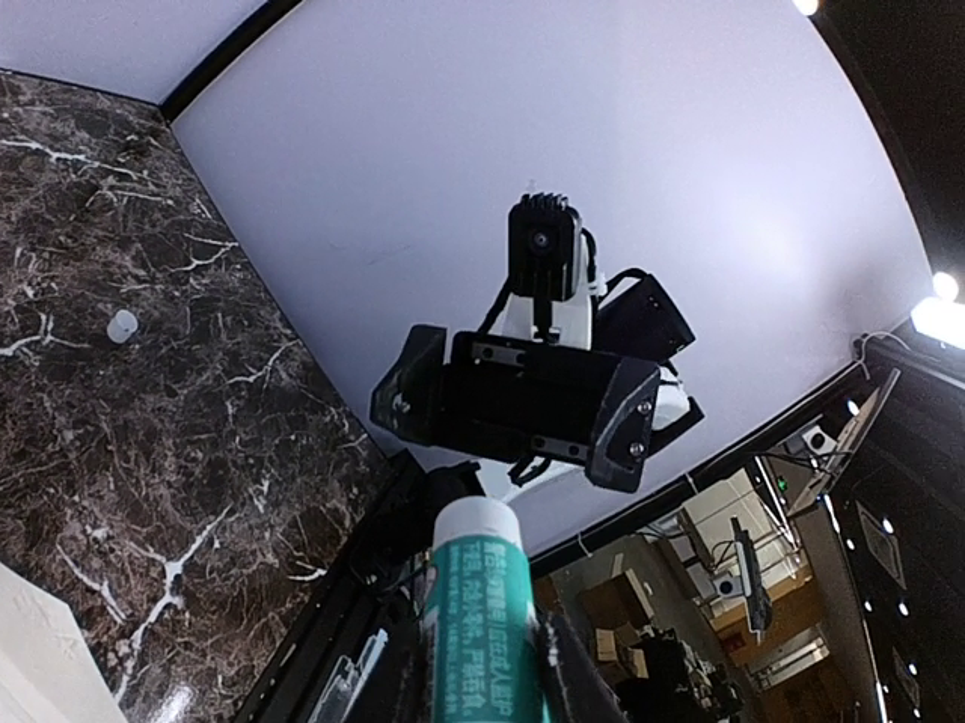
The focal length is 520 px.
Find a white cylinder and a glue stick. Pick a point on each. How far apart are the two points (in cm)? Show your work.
White cylinder: pixel (471, 515), depth ~ 11.4 cm
Glue stick: pixel (480, 613), depth ~ 8.6 cm
Difference in the image plane ~ 1.1 cm
Depth difference = 11.4 - 8.6 = 2.8 cm
Total distance = sqrt(difference in the image plane**2 + depth difference**2) = sqrt(1.1**2 + 2.8**2) = 3.0 cm
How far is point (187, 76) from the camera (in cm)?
70.4
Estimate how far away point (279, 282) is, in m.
0.788
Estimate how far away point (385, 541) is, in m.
0.586
